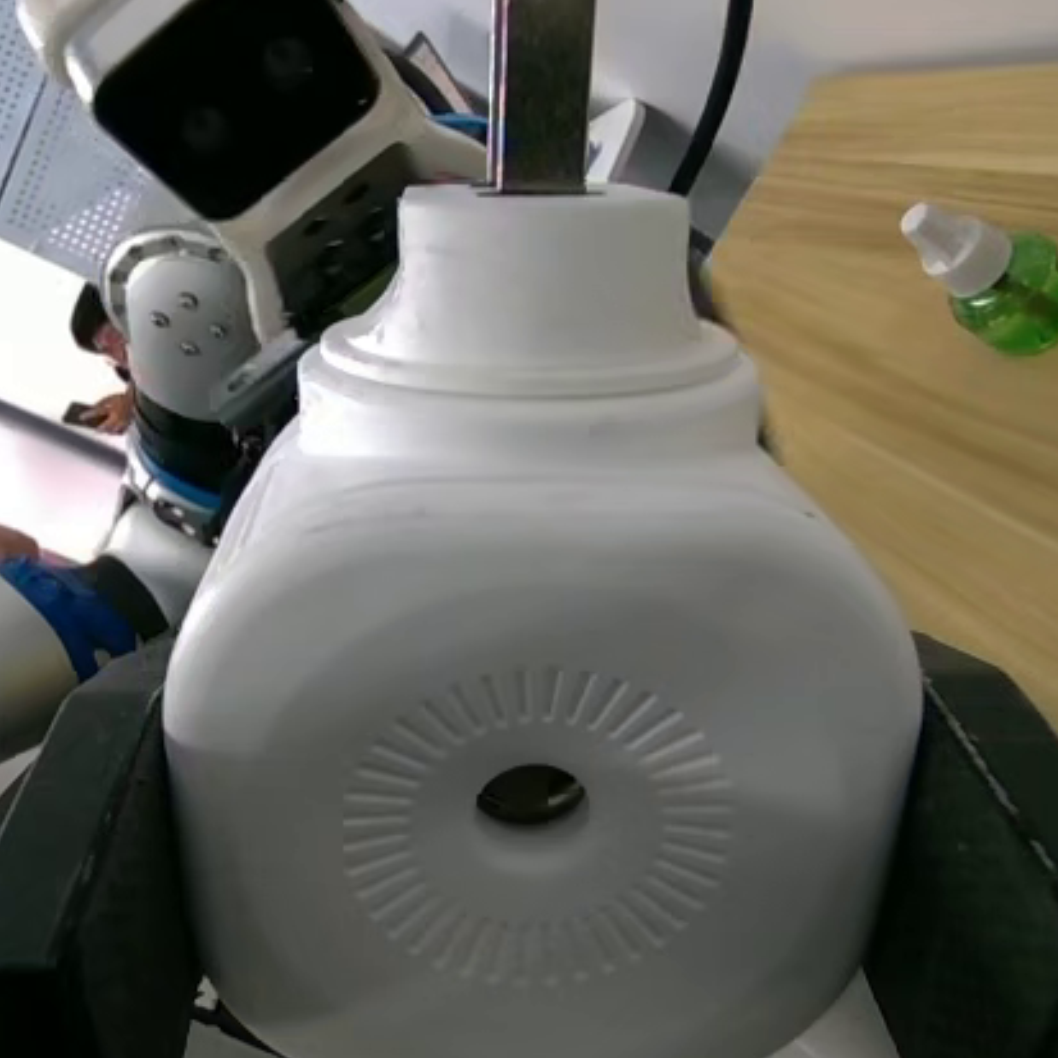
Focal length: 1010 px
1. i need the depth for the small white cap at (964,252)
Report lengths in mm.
Its depth is about 391 millimeters.
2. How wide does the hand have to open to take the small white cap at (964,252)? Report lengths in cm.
Probably around 2.6 centimeters.
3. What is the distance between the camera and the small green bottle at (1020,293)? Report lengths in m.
I'd say 0.396 meters.
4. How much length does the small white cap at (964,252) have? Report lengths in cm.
That's around 4.4 centimeters.
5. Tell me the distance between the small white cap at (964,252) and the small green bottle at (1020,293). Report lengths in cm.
3.0 centimeters
